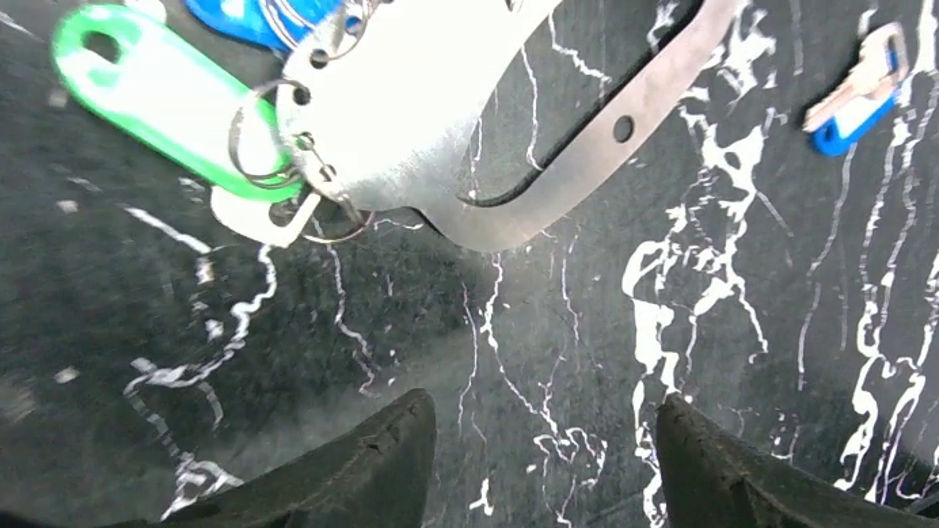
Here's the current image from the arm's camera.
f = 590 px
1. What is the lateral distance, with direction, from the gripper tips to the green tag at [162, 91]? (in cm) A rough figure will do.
8 cm left
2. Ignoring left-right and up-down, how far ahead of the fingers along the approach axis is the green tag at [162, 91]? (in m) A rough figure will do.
0.03 m
